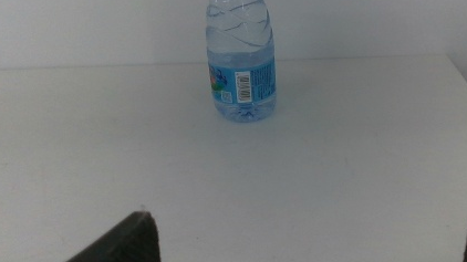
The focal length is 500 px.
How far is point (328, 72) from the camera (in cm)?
60.9
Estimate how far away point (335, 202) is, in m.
0.39
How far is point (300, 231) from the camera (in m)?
0.36
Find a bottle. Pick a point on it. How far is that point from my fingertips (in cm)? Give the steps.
Where the fingertips would meet: pixel (309, 253), depth ≈ 11.9 cm
Bottle: pixel (239, 33), depth ≈ 46.2 cm
Ahead = object depth − fingertip depth = 46.2 − 11.9 = 34.3 cm
Right of the fingertips ≈ -4.3 cm
Down from the fingertips ≈ -11.1 cm
Total distance = √(ahead² + right² + down²) = √(34.3² + (-4.3)² + (-11.1)²) = 36.3 cm
